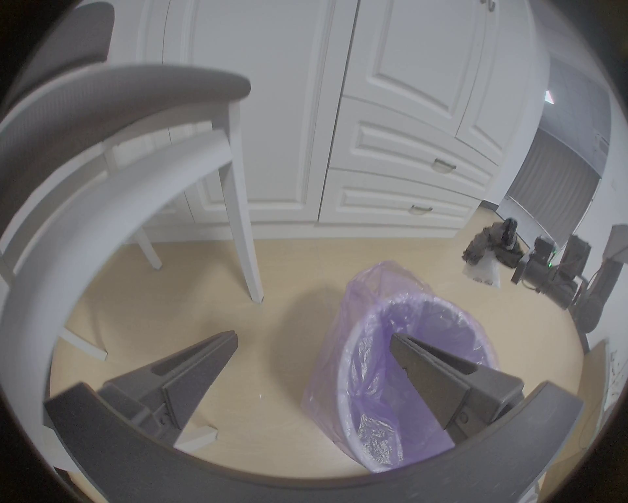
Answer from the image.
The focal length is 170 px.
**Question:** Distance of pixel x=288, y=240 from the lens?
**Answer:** 0.597 metres

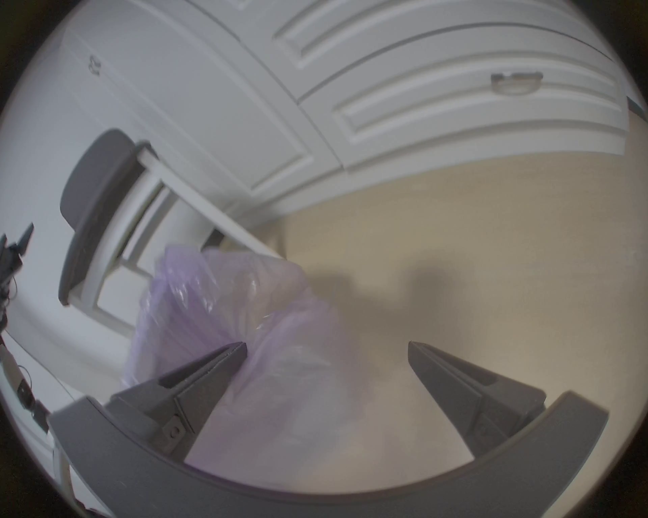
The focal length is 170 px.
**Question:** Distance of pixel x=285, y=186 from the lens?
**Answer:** 0.498 metres

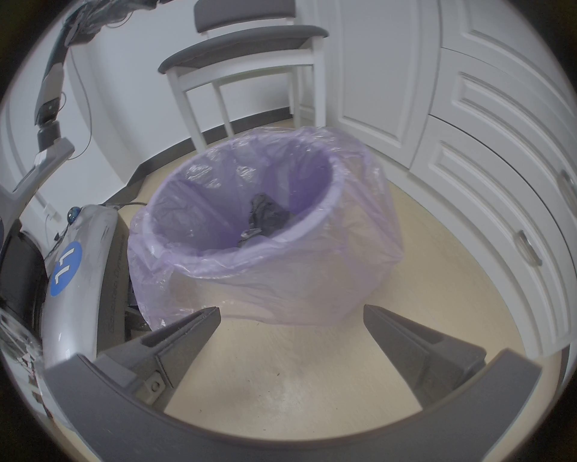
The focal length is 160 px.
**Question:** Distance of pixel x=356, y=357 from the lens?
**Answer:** 0.214 metres

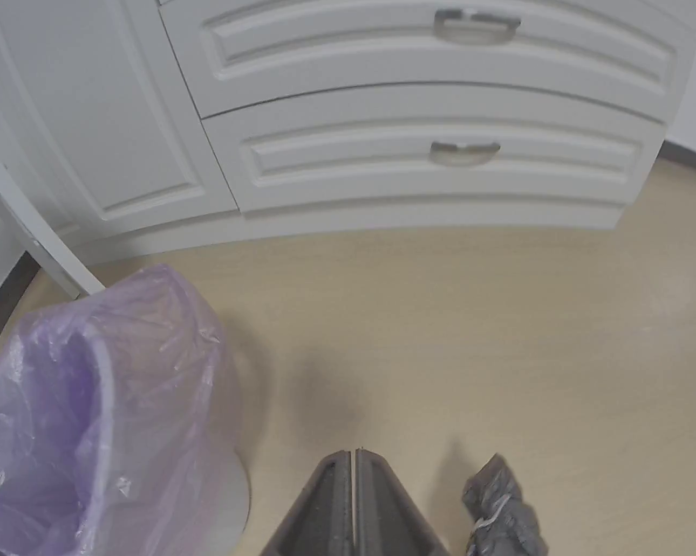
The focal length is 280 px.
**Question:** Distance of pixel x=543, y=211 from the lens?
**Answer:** 0.475 metres

